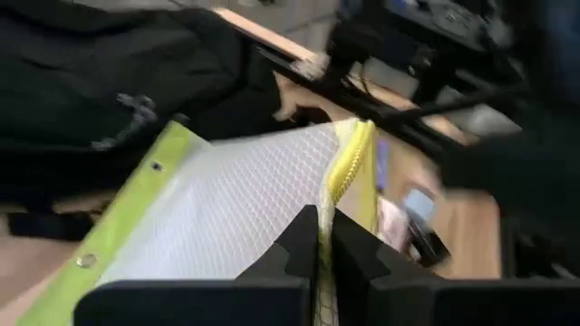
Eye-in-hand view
1. Pixel column 198, row 23 vs pixel column 63, row 74: is the first one farther from the camera? Yes or no?
yes
2. How far does the camera sit from pixel column 323, row 91 in metres?
Around 0.57 m.
3. Compare the depth of pixel column 416, row 144 and pixel column 506, row 261. Which is farther?
Pixel column 416, row 144 is the more distant one.
4. Is pixel column 62, row 215 or is pixel column 114, row 48 the farther one from the camera?
pixel column 114, row 48
